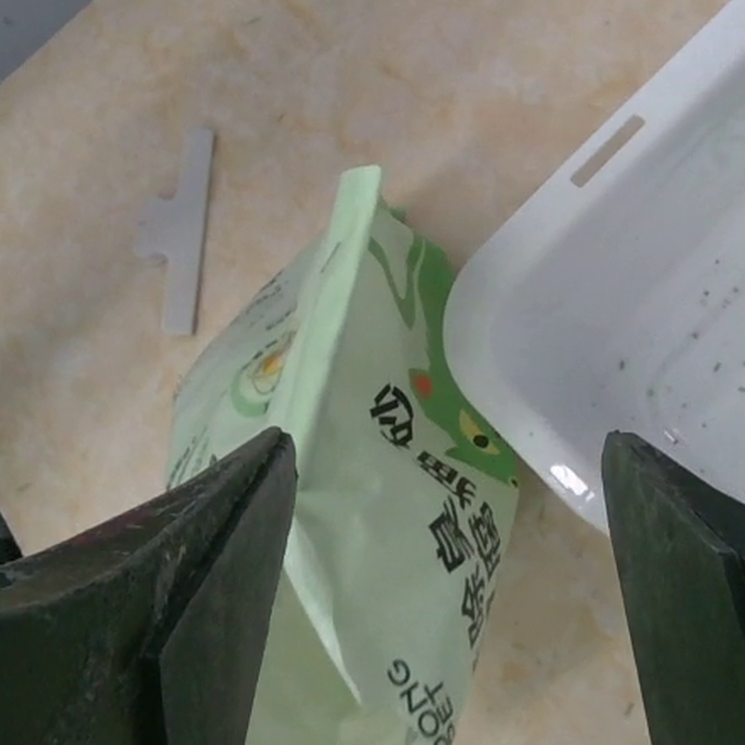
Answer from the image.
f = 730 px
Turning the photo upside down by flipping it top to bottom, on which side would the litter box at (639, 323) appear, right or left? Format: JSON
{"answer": "right"}
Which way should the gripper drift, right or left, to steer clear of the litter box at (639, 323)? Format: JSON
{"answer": "left"}
